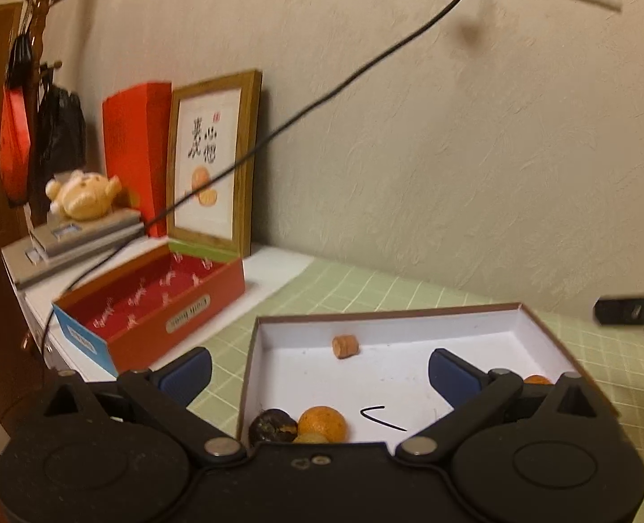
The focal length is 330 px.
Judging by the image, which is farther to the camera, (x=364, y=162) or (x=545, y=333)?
(x=364, y=162)

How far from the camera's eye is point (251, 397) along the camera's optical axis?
27.5 cm

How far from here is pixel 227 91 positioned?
553 millimetres

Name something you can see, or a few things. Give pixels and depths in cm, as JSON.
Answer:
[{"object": "dark fruit", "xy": [273, 425], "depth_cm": 24.5}, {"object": "white tray", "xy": [389, 326], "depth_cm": 37.0}]

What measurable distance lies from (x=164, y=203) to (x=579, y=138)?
0.821 meters

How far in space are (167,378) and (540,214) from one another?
0.499 meters

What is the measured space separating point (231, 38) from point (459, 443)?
29.09 inches

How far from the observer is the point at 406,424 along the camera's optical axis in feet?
0.886

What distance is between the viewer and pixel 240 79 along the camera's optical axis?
52.9cm

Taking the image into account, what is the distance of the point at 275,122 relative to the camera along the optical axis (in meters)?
0.583

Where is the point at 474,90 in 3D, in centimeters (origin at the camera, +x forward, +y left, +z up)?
(40.0, -21.8, 24.8)

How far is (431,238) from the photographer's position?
51.5cm

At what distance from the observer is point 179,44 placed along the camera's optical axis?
629mm

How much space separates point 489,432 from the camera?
60 mm

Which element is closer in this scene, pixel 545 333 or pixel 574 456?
pixel 574 456

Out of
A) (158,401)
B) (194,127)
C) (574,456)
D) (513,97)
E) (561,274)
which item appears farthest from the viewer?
(194,127)

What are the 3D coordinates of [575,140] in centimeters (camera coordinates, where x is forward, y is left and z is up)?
(34.7, -35.5, 17.4)

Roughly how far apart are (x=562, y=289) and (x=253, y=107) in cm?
59.8
